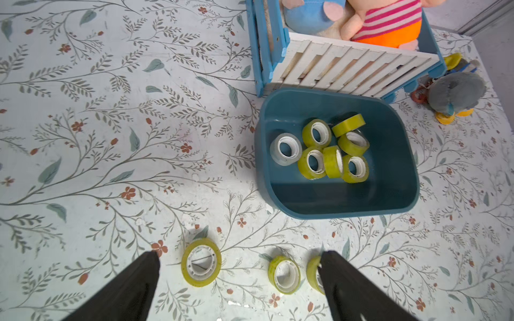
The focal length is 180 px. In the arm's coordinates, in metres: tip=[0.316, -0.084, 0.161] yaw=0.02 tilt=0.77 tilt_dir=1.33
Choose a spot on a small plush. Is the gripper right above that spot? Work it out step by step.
Small plush: pixel (311, 16)
Spot straight below the gripper: (216, 231)
Error right in the picture ~ 0.118 m
Error up in the picture ~ 0.281 m
Picture right, in the arm's axes = (cos(yaw), sin(yaw)) = (cos(0.02), sin(0.02)) = (1.000, 0.020)
Picture up, in the arm's axes = (-sin(yaw), cos(yaw)) = (-0.020, 1.000)
Move = error right * picture right + error up * picture up = 0.118 * (1.000, 0.020) + 0.281 * (-0.020, 1.000) = (0.112, 0.283) m
Goal = tip + move = (0.316, -0.084) + (0.112, 0.283) = (0.428, 0.199) m
Distance to move = sqrt(0.112**2 + 0.283**2) = 0.304 m
Lined up (within 0.02 m)? 0.304 >= 0.02, so no
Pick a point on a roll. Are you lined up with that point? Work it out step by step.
Roll: pixel (288, 138)
Spot straight below the gripper: (216, 231)
Error right in the picture ~ 0.108 m
Error up in the picture ~ 0.130 m
Picture right, in the arm's axes = (cos(yaw), sin(yaw)) = (cos(0.02), sin(0.02)) = (1.000, 0.020)
Picture up, in the arm's axes = (-sin(yaw), cos(yaw)) = (-0.020, 1.000)
Move = error right * picture right + error up * picture up = 0.108 * (1.000, 0.020) + 0.130 * (-0.020, 1.000) = (0.105, 0.132) m
Goal = tip + move = (0.316, -0.084) + (0.105, 0.132) = (0.421, 0.048) m
Distance to move = sqrt(0.105**2 + 0.132**2) = 0.169 m
Lined up (within 0.02 m)? 0.169 >= 0.02, so no
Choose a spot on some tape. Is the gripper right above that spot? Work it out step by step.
Tape: pixel (202, 254)
Spot straight below the gripper: (216, 231)
Error right in the picture ~ -0.018 m
Error up in the picture ~ -0.027 m
Picture right, in the arm's axes = (cos(yaw), sin(yaw)) = (cos(0.02), sin(0.02)) = (1.000, 0.020)
Picture up, in the arm's axes = (-sin(yaw), cos(yaw)) = (-0.020, 1.000)
Move = error right * picture right + error up * picture up = -0.018 * (1.000, 0.020) + (-0.027) * (-0.020, 1.000) = (-0.017, -0.027) m
Goal = tip + move = (0.316, -0.084) + (-0.017, -0.027) = (0.299, -0.111) m
Distance to move = sqrt((-0.017)**2 + (-0.027)**2) = 0.032 m
Lined up (within 0.02 m)? 0.032 >= 0.02, so no
